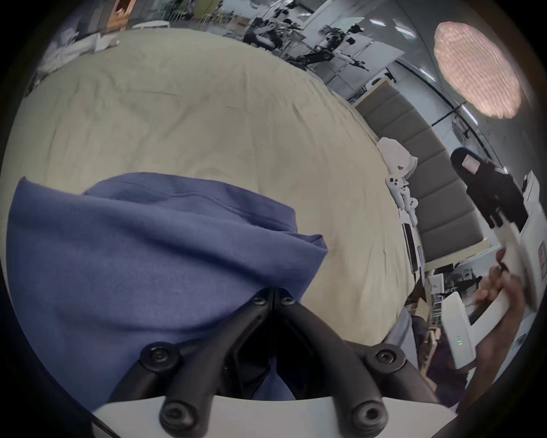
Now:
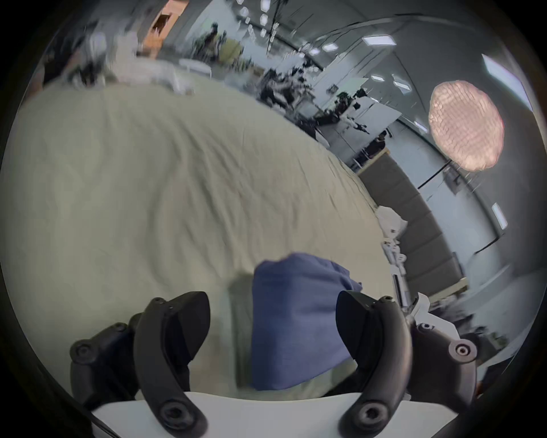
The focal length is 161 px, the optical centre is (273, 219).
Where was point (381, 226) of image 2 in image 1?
[384, 160]
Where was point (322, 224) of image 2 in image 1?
[248, 121]
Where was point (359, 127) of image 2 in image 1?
[356, 64]
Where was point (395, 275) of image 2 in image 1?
[406, 225]
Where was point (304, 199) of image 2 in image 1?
[216, 90]
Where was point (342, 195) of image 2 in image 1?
[320, 107]
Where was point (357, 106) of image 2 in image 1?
[352, 41]
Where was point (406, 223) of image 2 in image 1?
[416, 160]
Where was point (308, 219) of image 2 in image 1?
[209, 110]
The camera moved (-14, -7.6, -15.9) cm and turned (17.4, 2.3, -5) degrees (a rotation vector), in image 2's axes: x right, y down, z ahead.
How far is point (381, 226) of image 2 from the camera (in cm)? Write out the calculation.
Same point in image 1: (384, 160)
Lens distortion: too large to triangulate
Depth ≈ 80.4 cm
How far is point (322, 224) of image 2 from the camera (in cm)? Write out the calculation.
Same point in image 1: (248, 121)
Lens distortion: too large to triangulate
Depth ≈ 35.5 cm
